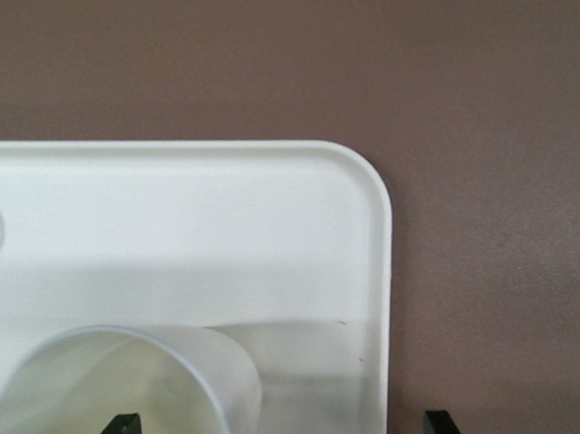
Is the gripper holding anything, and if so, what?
The gripper doesn't appear to be holding anything, though one black fingertip overlaps the white cup in view.
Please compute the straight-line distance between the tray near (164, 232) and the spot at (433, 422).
146 millimetres
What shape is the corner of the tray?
The corner of the tray is rounded.
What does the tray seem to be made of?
Smooth, hard plastic
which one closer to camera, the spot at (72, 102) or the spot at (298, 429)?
the spot at (298, 429)
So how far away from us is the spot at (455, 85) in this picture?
213 millimetres
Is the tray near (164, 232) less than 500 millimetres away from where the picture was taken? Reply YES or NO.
YES
